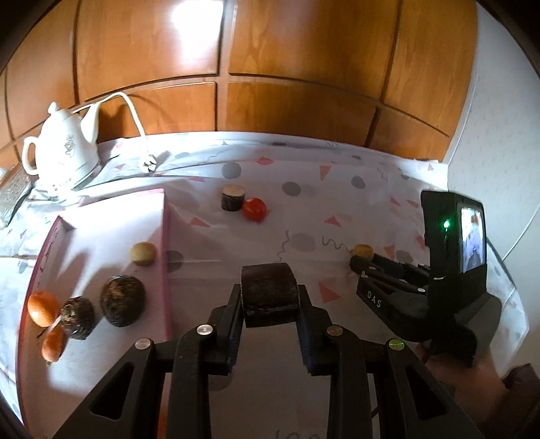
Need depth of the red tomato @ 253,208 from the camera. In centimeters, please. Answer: Approximately 25.6 cm.
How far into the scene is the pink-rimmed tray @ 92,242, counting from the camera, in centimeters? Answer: Approximately 19.4 cm.
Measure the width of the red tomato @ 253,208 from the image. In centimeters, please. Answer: Approximately 3.0 cm.
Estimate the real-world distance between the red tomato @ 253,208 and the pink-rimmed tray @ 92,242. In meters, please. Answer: Approximately 0.219 m.
